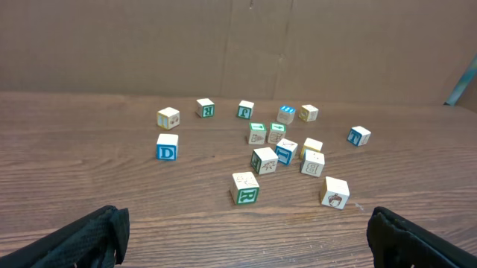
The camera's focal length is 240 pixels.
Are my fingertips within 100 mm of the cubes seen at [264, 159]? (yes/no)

No.

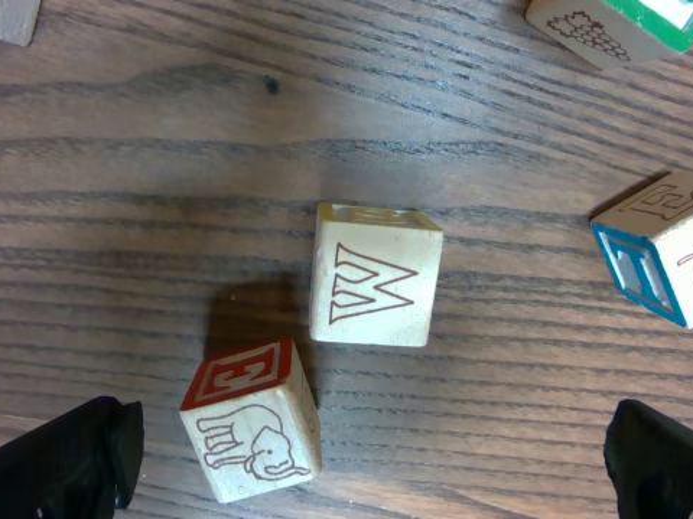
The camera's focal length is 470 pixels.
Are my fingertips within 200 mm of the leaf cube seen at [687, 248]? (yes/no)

Yes.

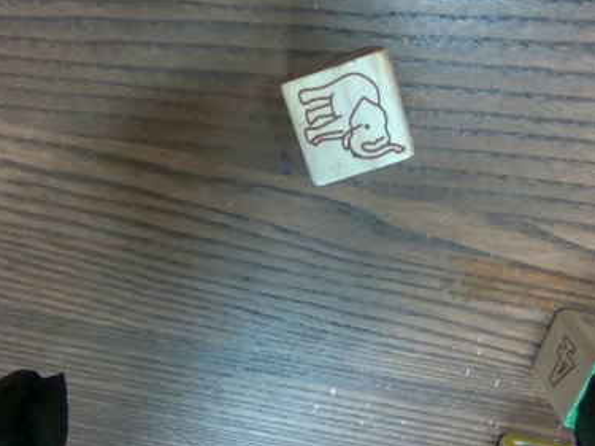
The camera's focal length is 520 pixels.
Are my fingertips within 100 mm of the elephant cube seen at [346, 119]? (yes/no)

Yes.

